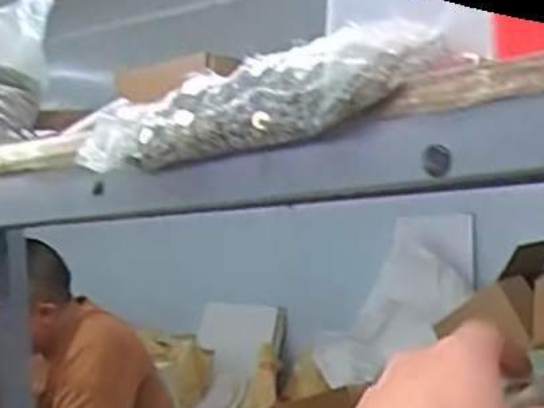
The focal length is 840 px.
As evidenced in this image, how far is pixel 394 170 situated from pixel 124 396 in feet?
4.987

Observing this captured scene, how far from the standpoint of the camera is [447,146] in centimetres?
35.3

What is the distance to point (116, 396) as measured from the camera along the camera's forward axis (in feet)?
5.794

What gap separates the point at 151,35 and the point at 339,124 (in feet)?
4.432

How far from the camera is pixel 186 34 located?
1.731 m

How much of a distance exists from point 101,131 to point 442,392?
23.8 cm

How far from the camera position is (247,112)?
386mm

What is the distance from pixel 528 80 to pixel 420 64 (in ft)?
0.191

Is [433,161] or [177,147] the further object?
[177,147]

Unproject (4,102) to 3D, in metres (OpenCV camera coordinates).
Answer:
(-0.208, -0.079, 0.671)

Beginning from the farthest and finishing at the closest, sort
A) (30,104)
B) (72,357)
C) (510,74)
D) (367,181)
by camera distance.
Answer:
1. (72,357)
2. (30,104)
3. (367,181)
4. (510,74)

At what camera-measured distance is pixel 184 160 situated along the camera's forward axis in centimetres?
42.2

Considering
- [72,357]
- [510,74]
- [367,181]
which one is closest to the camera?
[510,74]

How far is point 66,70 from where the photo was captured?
1.432 metres

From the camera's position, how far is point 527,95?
0.334 meters

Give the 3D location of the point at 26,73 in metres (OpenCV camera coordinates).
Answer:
(-0.201, -0.107, 0.704)

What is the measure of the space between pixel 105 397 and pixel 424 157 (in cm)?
150.5

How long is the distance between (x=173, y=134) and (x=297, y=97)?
0.078 m

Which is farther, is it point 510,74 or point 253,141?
point 253,141

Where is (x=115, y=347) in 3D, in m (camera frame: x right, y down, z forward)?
(-0.324, 0.298, 1.770)

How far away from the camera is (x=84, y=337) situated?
1.808 m

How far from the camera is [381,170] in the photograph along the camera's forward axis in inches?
14.88

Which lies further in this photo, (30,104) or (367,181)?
(30,104)
